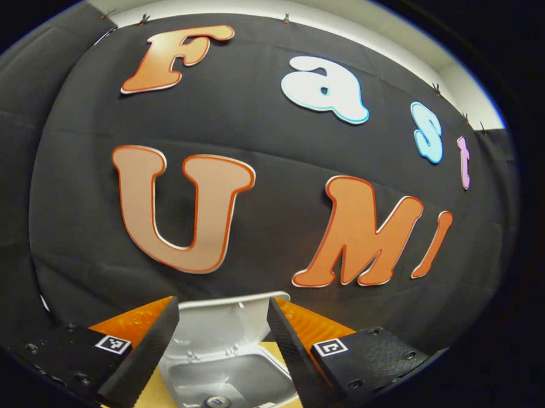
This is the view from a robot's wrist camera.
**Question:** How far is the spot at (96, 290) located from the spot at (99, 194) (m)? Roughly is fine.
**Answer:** 0.36 m.

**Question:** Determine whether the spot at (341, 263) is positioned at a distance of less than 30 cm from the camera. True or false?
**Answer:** False.

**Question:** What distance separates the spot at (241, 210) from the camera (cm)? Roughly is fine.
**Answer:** 39 cm.

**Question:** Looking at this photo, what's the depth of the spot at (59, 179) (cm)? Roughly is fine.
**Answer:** 27 cm.

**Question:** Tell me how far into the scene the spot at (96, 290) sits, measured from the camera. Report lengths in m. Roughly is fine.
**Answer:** 0.37 m.

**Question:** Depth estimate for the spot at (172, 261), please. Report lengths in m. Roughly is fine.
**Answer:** 0.40 m.

